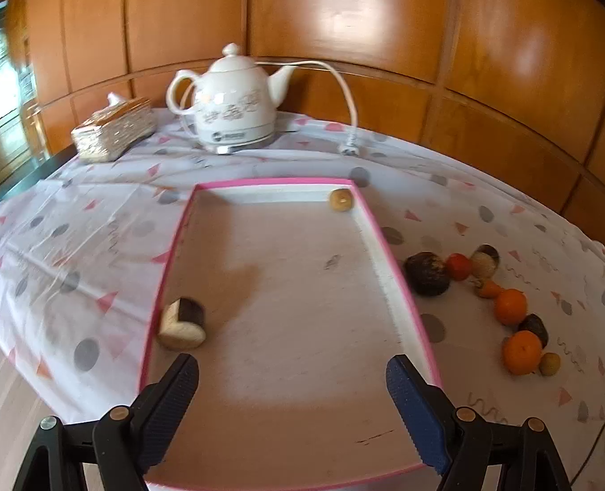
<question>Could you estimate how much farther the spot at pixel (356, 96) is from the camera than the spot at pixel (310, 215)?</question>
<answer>16.7 centimeters</answer>
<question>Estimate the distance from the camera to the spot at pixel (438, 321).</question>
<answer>21.8 centimeters</answer>
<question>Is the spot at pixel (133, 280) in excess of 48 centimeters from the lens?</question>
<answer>No</answer>
